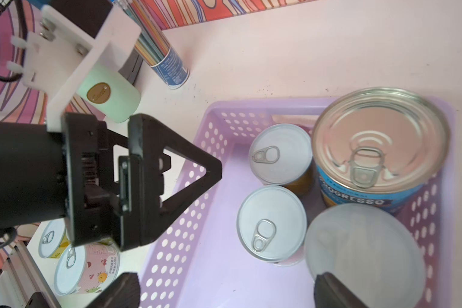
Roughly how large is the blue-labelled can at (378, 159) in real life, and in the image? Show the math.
True span ~ 8.9 cm
Endpoints: (373, 205), (386, 87)
Apparent span = sqrt((386 - 373)**2 + (205 - 87)**2) = 119 px
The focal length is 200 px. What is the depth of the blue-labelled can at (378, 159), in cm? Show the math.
Depth = focal length * true span / apparent span = 200 * 8.9 / 119 = 15.0 cm
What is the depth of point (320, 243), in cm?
16.8
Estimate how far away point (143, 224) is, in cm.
11.4
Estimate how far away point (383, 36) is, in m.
0.317
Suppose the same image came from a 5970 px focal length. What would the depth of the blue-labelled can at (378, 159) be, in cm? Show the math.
Depth = focal length * true span / apparent span = 5970 * 8.9 / 119 = 446.5 cm
